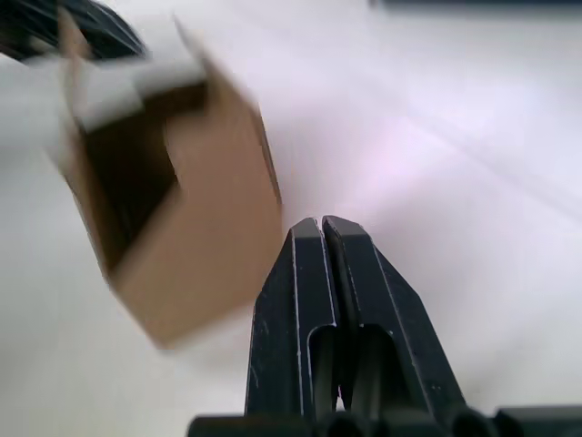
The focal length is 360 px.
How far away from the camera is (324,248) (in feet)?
0.24

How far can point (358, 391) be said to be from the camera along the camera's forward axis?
0.06 meters

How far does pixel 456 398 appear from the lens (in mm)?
56

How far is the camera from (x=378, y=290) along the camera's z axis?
0.06 metres

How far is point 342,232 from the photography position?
0.254 ft

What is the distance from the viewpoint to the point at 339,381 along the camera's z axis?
6.5 centimetres

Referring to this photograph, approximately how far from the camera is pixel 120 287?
0.387 ft

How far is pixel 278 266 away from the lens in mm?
71

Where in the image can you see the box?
[190, 218]
